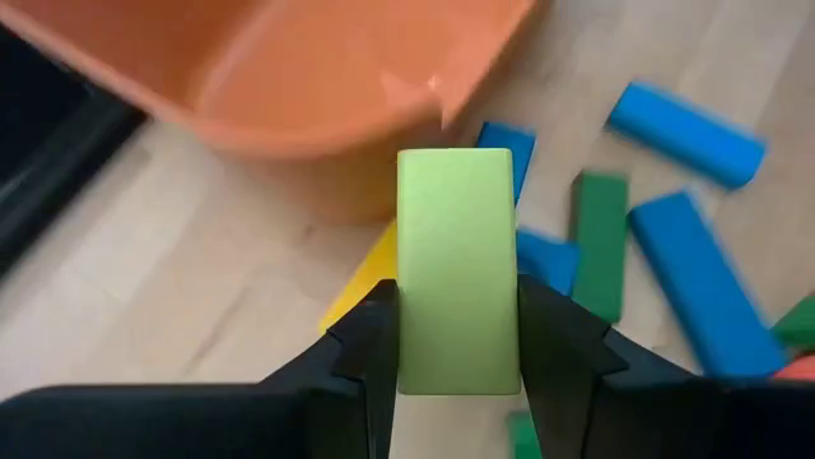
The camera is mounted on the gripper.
In the image, does the blue block @ (736, 348) appear up or down from the yellow block @ (377, 268)?
down
To end up at the light green block @ (456, 276), does the yellow block @ (377, 268) have to move farther from the camera or closer to it?
closer
Which horizontal direction does the light green block @ (456, 276) take toward the blue block @ (736, 348) in this image, right or left?
right
Relative to the blue block @ (736, 348), which way is the yellow block @ (377, 268) in the photo: right or left?
left
is the light green block @ (456, 276) less than 0.5 inches across
Reply YES or NO.
NO.
Imagine the robot picked up the light green block @ (456, 276) and placed it at the blue block @ (736, 348). Would it have moved the object closer to the camera or farther from the camera?
farther
To reach the blue block @ (736, 348), which vertical direction in the picture must the light green block @ (456, 276) travel?
down
